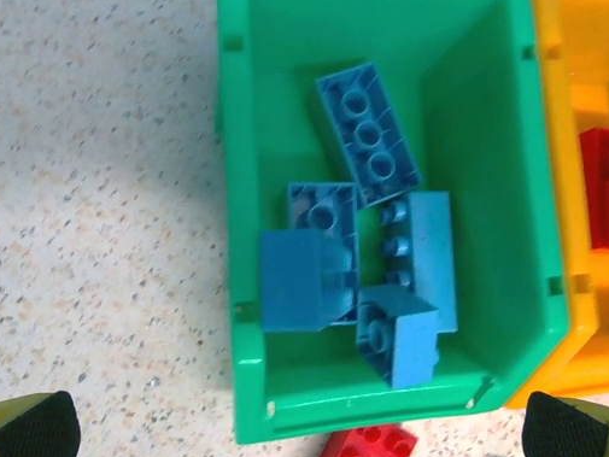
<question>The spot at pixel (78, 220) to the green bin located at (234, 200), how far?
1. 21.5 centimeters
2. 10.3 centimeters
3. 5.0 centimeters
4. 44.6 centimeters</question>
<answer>2. 10.3 centimeters</answer>
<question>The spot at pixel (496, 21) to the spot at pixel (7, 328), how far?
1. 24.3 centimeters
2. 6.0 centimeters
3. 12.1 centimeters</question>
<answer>1. 24.3 centimeters</answer>
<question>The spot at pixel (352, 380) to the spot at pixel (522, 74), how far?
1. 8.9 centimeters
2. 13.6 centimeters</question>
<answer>2. 13.6 centimeters</answer>
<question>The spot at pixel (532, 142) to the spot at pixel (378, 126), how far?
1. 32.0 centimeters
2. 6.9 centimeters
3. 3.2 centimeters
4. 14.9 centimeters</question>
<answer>2. 6.9 centimeters</answer>
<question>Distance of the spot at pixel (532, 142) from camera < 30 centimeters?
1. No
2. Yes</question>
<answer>2. Yes</answer>
